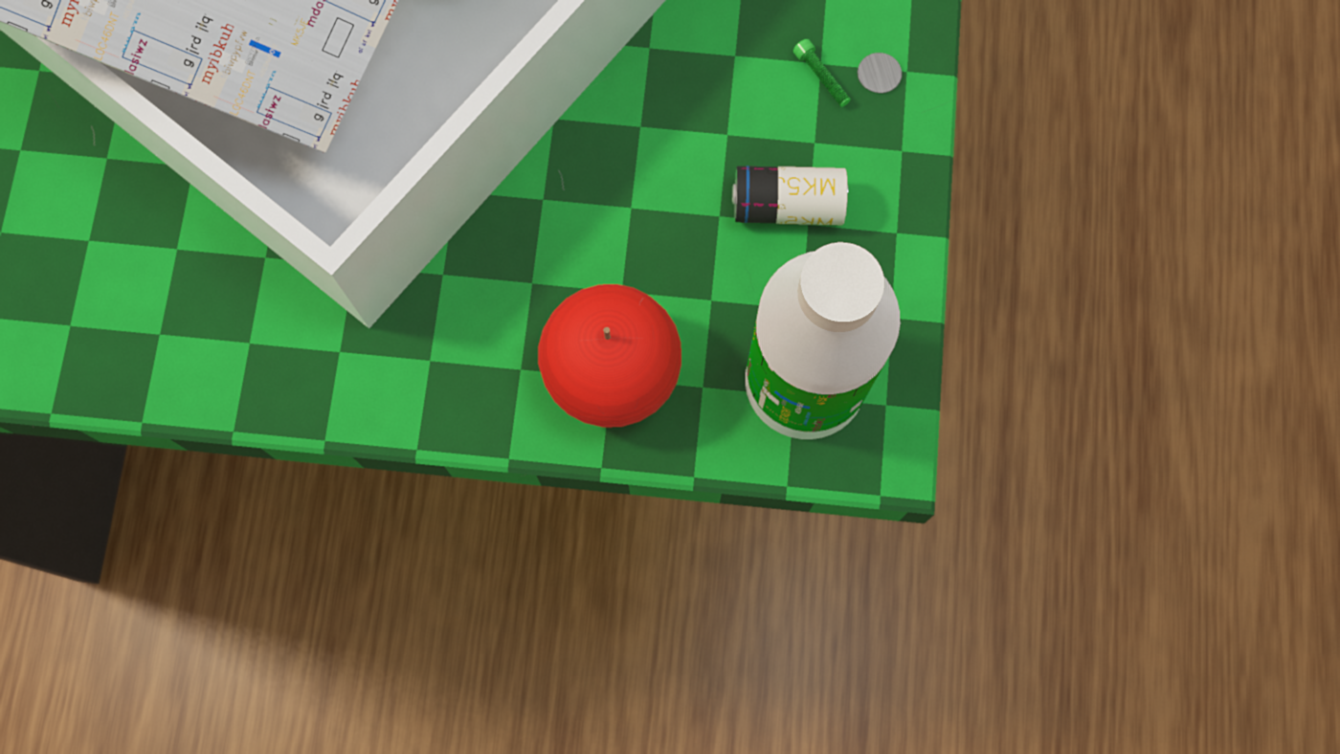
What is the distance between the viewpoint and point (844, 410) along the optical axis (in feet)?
1.935

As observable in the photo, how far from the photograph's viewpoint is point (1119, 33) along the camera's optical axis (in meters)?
1.548

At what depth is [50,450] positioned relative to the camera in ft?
4.128

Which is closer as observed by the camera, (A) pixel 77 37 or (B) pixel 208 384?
(A) pixel 77 37

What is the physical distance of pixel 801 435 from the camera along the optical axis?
62.8 centimetres

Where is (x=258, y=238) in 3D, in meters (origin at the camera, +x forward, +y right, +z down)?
(0.658, -0.191, -0.064)

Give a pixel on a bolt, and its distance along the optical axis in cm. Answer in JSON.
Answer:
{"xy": [820, 71], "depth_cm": 67.4}

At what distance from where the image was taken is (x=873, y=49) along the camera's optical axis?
0.684 m

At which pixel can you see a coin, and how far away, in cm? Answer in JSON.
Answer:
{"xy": [879, 73], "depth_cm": 67.9}

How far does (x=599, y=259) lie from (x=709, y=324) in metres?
0.060

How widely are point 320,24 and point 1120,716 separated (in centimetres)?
107.7

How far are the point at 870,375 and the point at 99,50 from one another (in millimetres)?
336

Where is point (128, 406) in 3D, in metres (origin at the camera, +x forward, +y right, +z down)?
(0.638, -0.244, 0.013)

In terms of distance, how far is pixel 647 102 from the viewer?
677 mm

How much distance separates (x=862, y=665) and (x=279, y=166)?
34.85 inches

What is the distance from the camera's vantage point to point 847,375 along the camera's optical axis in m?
0.538

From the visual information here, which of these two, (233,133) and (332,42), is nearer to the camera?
(332,42)

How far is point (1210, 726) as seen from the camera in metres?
1.359

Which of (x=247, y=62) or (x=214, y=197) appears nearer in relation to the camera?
(x=247, y=62)
